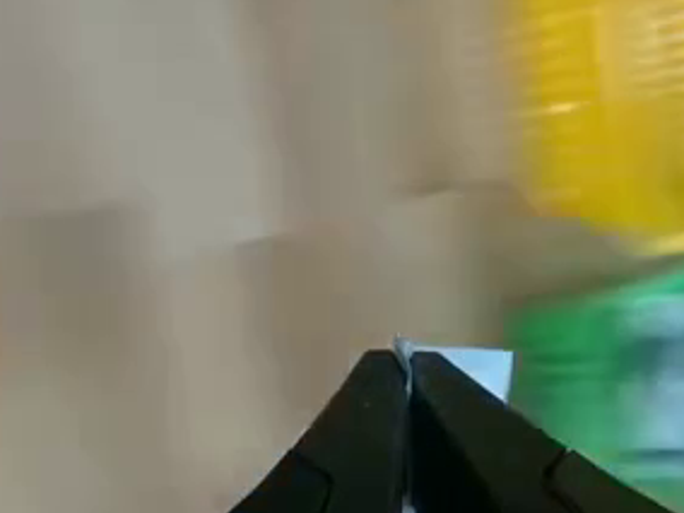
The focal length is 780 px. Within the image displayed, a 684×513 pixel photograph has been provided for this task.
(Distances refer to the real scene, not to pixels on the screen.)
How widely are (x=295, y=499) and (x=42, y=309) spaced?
153 millimetres

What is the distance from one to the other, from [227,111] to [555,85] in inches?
4.83

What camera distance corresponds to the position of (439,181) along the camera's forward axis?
262mm

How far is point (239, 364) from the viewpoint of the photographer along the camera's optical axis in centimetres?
22.9

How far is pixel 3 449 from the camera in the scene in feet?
0.65

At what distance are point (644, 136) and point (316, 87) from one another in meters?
0.14

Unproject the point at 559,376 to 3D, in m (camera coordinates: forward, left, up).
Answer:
(0.266, -0.074, -0.041)

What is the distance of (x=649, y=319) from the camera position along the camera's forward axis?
0.871 ft

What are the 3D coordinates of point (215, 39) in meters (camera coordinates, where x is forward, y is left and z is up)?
(0.221, 0.035, 0.061)

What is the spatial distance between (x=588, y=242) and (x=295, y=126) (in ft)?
0.42

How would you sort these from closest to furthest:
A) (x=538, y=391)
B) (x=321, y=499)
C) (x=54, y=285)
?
(x=321, y=499), (x=54, y=285), (x=538, y=391)

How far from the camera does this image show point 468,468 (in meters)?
0.07

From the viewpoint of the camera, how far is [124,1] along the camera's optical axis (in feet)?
0.68

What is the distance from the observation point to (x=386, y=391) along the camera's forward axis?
3.62 inches

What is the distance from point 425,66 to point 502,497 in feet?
0.68

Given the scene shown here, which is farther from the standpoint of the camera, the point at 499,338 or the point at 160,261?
the point at 499,338

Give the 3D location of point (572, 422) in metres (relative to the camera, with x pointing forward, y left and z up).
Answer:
(0.266, -0.078, -0.057)

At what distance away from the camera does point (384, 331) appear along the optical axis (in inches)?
9.96

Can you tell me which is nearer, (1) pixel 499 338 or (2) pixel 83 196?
(2) pixel 83 196

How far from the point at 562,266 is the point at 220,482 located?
14.7 centimetres

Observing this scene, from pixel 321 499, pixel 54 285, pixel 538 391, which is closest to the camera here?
pixel 321 499

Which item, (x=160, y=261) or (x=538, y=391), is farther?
(x=538, y=391)

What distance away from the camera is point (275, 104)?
0.759ft
